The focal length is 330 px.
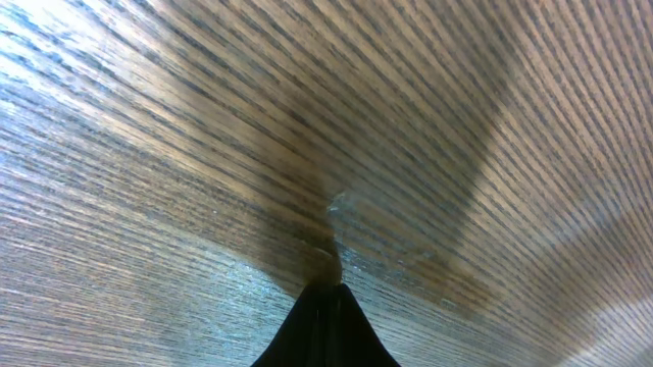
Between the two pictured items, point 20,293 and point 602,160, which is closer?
point 20,293

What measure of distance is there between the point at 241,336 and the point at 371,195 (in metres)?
0.059

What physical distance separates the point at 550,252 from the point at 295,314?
3.75 inches

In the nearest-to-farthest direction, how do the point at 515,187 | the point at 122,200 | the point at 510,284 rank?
the point at 122,200, the point at 515,187, the point at 510,284

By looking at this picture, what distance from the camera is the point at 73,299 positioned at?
0.247 ft

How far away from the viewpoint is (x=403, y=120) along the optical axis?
7.1 centimetres

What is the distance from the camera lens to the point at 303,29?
0.185 ft

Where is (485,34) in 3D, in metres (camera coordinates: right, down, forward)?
(0.031, -0.030, 0.065)

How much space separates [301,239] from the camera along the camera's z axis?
0.082 meters

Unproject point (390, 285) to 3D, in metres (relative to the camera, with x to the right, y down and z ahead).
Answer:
(0.019, 0.031, 0.102)

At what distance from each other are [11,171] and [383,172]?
2.79 inches

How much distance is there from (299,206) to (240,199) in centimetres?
1.3

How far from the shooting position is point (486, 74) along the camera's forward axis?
7.0 centimetres

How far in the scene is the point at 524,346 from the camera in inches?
6.13

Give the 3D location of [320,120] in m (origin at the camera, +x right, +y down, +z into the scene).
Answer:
(-0.001, -0.013, 0.066)

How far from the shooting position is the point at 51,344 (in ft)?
0.265

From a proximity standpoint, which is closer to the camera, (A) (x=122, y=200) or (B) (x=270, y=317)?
(A) (x=122, y=200)

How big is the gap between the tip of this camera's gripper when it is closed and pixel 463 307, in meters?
0.058

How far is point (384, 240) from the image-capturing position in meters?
0.090

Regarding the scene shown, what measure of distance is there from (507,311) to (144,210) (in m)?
0.135

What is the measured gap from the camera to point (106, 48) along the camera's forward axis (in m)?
0.051

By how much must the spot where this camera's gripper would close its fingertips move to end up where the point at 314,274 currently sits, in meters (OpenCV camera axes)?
(-0.003, -0.009, -0.004)

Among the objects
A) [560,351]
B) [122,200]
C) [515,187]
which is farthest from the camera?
[560,351]

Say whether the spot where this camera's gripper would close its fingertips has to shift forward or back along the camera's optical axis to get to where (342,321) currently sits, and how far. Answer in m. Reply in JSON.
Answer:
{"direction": "back", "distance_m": 0.026}

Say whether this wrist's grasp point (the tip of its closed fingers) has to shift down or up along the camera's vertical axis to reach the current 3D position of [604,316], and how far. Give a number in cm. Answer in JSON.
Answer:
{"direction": "down", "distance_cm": 3.1}
